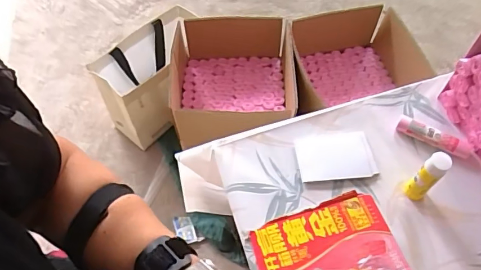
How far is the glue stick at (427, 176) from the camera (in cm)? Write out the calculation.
Edge pixels: (448, 154), (407, 197)
Physical size ≈ 8.7 cm
Size in pixels = √((448 - 407)² + (197 - 154)²) = 59 px
Focal length ≈ 420 px
Depth = focal length · physical size / size in pixels = 420 · 8.7 / 59 = 61.9 cm
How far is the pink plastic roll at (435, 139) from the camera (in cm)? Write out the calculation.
Edge pixels: (398, 122), (473, 152)
Physical size ≈ 13.5 cm
Size in pixels = √((473 - 398)² + (152 - 122)²) = 81 px
Depth = focal length · physical size / size in pixels = 420 · 13.5 / 81 = 70.0 cm
